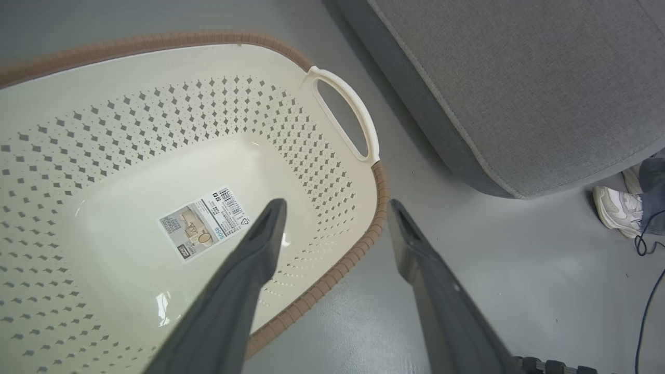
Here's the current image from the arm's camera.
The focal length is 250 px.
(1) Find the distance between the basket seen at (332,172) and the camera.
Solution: Somewhere near 11.7 inches.
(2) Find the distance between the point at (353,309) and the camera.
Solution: Somewhere near 14.0 inches.
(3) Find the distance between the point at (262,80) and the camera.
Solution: Somewhere near 10.9 inches.
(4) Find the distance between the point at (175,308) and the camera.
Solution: Somewhere near 10.5 inches.
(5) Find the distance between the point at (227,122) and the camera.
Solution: Somewhere near 12.6 inches.
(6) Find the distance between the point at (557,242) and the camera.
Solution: Somewhere near 23.7 inches.
